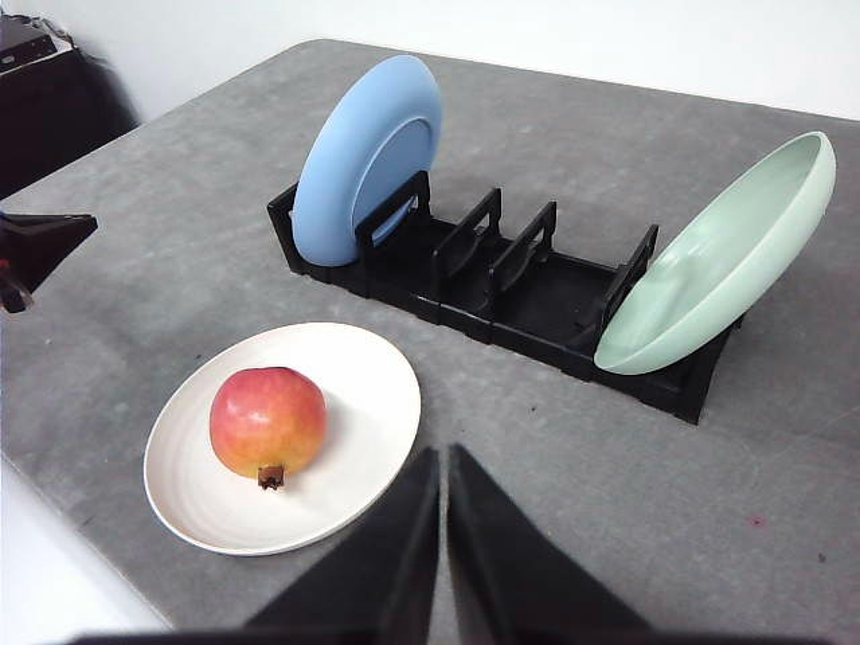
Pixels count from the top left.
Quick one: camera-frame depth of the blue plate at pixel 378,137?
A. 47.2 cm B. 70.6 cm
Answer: A.
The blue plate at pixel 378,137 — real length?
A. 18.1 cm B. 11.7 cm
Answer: A.
